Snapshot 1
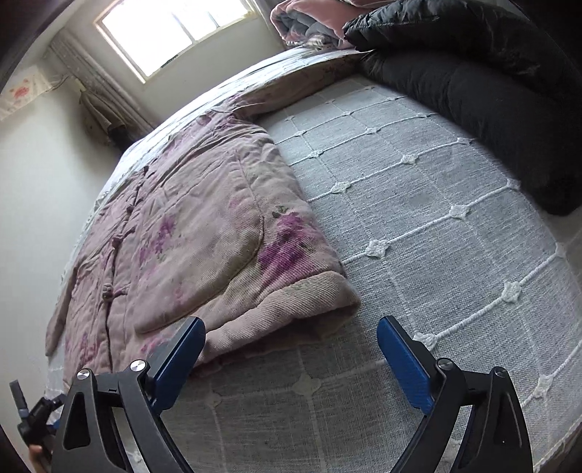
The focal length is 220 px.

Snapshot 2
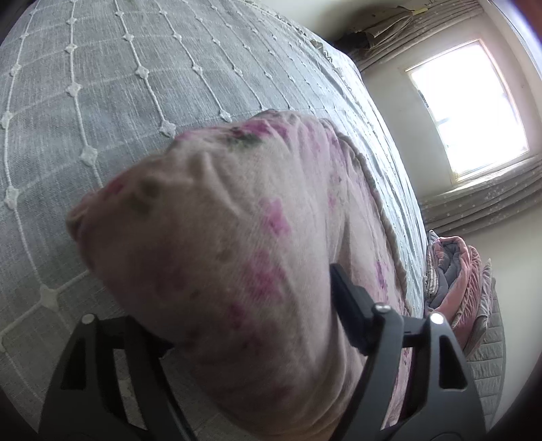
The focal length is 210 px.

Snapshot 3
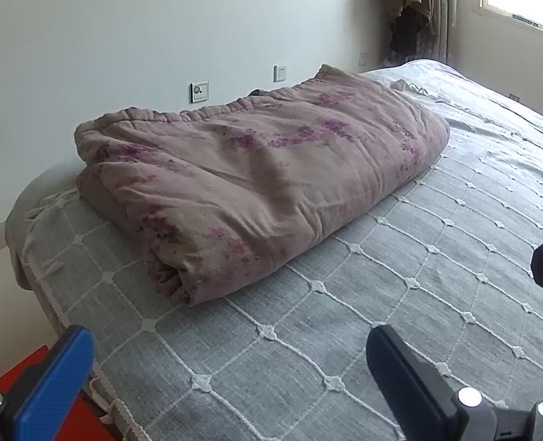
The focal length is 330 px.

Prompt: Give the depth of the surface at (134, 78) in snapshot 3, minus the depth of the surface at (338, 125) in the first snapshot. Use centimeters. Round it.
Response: 82

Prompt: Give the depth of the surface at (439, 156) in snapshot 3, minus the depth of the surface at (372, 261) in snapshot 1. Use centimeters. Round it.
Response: 38

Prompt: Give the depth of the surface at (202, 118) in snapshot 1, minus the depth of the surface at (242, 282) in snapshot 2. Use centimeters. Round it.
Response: 34

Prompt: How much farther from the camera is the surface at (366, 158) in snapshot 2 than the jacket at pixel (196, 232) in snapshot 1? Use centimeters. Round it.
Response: 31

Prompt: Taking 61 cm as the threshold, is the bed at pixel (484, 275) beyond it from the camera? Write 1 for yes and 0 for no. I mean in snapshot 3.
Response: 0

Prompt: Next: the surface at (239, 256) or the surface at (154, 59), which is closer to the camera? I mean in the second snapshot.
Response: surface at (239, 256)

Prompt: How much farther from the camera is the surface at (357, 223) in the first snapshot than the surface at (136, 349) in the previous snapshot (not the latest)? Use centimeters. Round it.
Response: 11

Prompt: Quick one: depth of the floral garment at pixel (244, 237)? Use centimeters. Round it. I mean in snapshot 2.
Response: 7

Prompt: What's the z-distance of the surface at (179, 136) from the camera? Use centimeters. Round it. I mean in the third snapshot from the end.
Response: 48

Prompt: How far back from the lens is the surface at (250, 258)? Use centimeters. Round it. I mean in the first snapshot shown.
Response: 14

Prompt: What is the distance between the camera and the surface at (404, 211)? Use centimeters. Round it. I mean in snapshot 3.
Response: 42

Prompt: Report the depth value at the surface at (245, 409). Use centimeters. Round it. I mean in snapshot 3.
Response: 21

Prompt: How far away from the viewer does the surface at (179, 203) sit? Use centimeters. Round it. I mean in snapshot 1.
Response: 24

